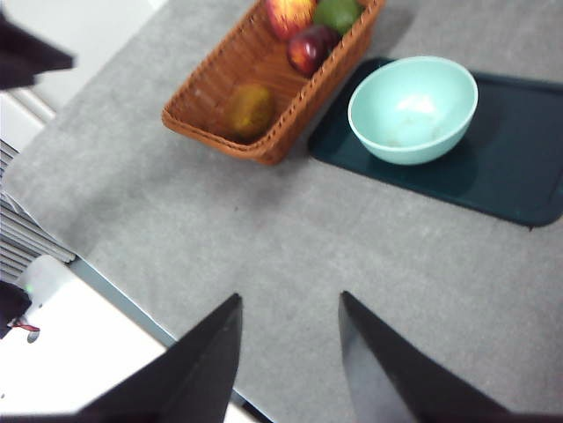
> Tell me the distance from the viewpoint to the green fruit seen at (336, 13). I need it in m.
0.494 m
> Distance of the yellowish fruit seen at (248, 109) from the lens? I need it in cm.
48.3 cm
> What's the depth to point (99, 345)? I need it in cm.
44.0 cm
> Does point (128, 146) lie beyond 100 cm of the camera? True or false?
False
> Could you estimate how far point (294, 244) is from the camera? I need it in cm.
41.7 cm
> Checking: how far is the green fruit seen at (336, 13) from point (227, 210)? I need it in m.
0.278 m
